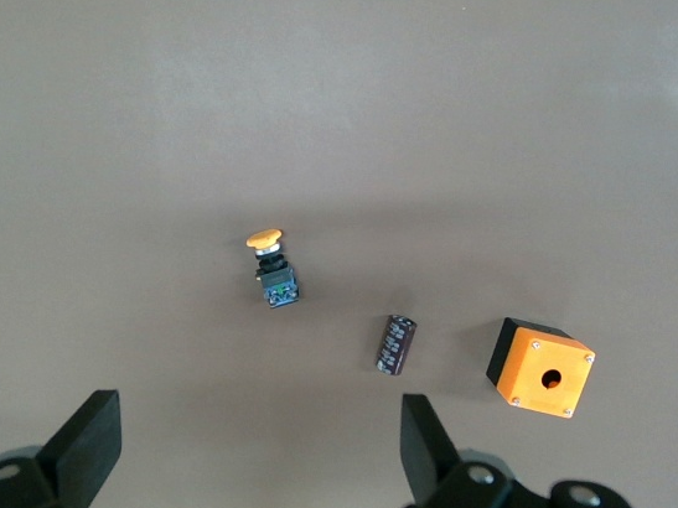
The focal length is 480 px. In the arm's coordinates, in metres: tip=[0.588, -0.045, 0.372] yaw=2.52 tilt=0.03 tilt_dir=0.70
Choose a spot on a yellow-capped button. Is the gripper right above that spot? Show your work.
Yellow-capped button: at (267, 238)
Spot straight below the gripper: (286, 235)
Offset right in the image ≈ -0.020 m
Offset up in the image ≈ 0.002 m
Image right, in the arm's axes = (cos(yaw), sin(yaw)) = (cos(2.52), sin(2.52)) = (-0.813, 0.582)
Image up, in the arm's axes = (-sin(yaw), cos(yaw)) = (-0.582, -0.813)
Move = offset right × image right + offset up × image up = -0.020 × (-0.813, 0.582) + 0.002 × (-0.582, -0.813) = (0.015, -0.013) m
New position = tip + move = (0.588, -0.045) + (0.015, -0.013) = (0.603, -0.058) m
Length of the move = √(0.015² + (-0.013)²) = 0.01985 m
Lined up (within 0.02 m)? 0.01985 < 0.02, so yes
